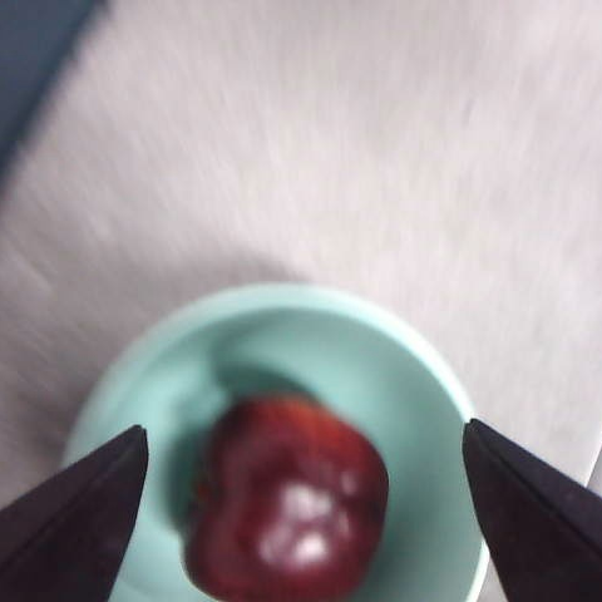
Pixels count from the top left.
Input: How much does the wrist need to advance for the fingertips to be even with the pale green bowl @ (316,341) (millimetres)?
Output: 74 millimetres from the fingertips.
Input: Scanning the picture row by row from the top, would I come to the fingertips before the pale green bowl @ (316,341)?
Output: No.
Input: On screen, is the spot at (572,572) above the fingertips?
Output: No.
